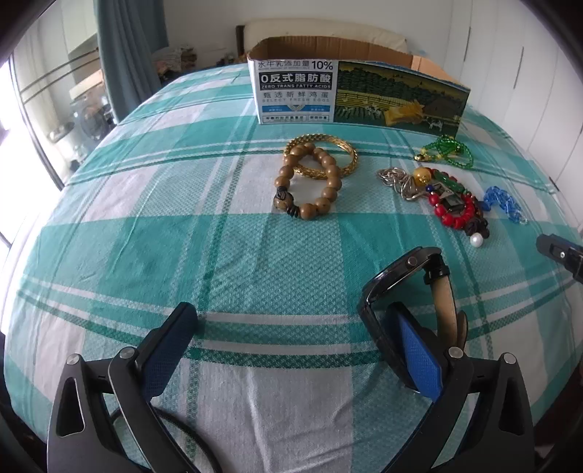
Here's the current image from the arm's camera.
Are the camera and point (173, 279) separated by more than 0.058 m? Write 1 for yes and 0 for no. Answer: 1
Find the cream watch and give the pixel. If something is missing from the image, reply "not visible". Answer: not visible
